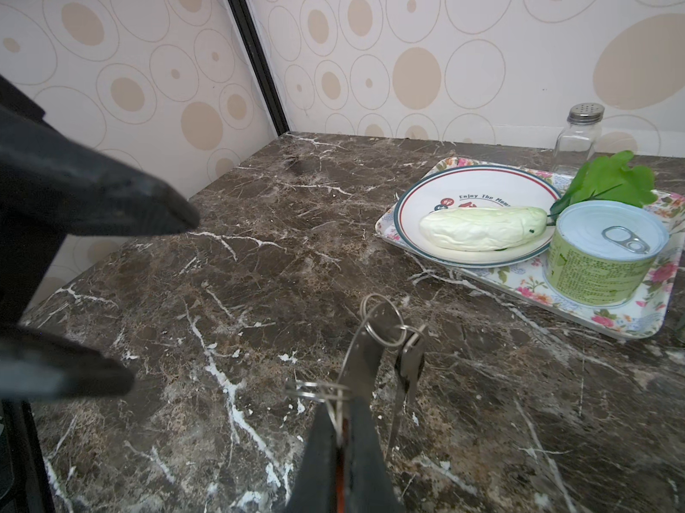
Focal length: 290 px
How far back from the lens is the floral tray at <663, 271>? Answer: 26.7 cm
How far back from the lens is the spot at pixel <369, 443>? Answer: 7.4 cm
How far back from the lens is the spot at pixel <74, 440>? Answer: 30.9 cm
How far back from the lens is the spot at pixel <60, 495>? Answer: 27.3 cm
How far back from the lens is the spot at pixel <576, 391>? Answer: 23.0 cm
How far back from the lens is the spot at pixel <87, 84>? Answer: 53.4 cm
